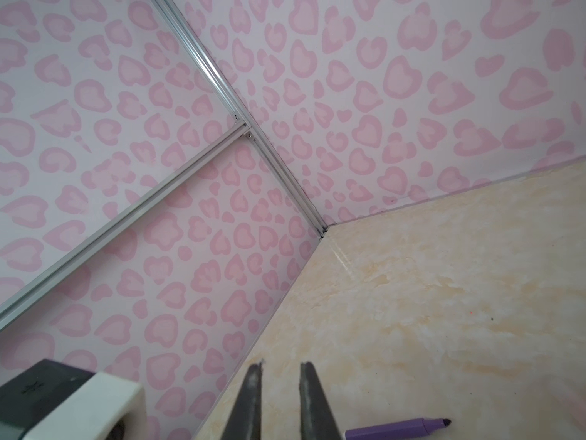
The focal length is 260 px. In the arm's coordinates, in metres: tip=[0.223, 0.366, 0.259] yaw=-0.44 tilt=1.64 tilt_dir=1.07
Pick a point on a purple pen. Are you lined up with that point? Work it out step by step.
Purple pen: at (422, 426)
Where the gripper would land if lowered vertically: (274, 380)
Offset right in the image: about -0.003 m
Offset up in the image: about 0.112 m, ignoring height (the point only appears below the landing spot because of the viewpoint)
Image right, in the arm's axes = (cos(yaw), sin(yaw)) = (cos(-0.44), sin(-0.44)) = (0.905, -0.426)
Image up, in the arm's axes = (-sin(yaw), cos(yaw)) = (0.426, 0.905)
Move = offset right * image right + offset up * image up = -0.003 * (0.905, -0.426) + 0.112 * (0.426, 0.905) = (0.045, 0.103) m
Target = tip + move = (0.223, 0.366) + (0.045, 0.103) = (0.268, 0.469) m
Distance to move = sqrt(0.045^2 + 0.103^2) = 0.112 m
Lined up (within 0.02 m)? 0.112 >= 0.02, so no
